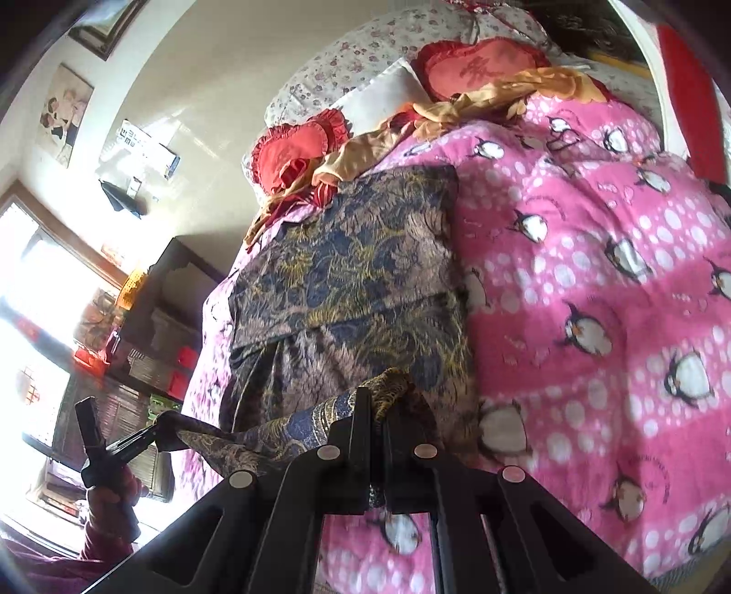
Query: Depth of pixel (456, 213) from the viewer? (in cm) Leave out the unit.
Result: 28.8
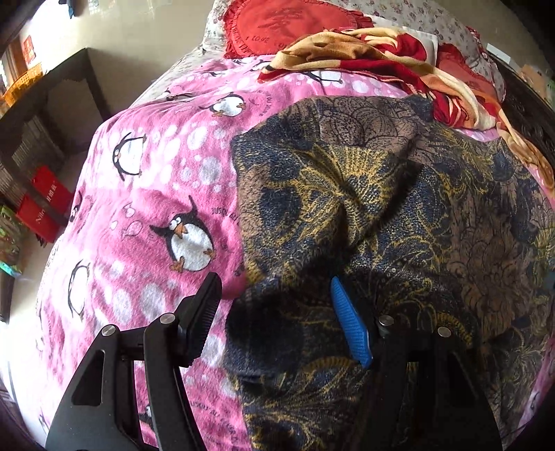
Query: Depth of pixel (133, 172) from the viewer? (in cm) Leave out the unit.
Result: 17.0
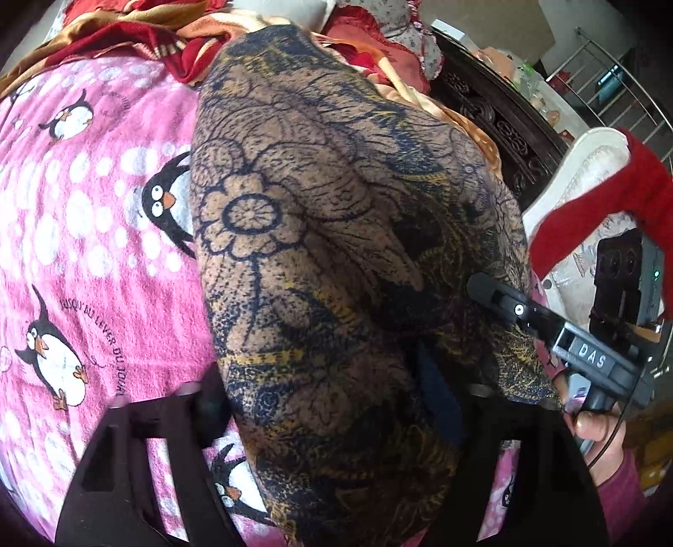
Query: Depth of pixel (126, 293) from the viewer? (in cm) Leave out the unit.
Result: 8.4
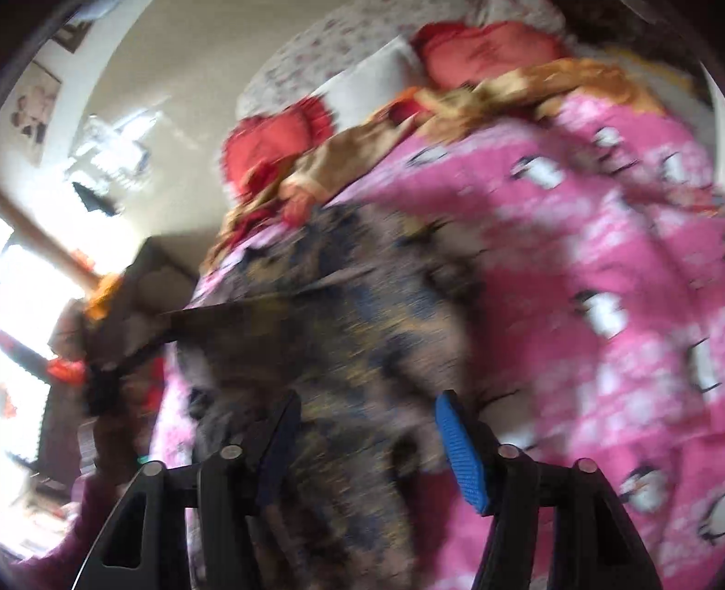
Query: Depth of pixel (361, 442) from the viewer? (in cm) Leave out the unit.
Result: 19.2
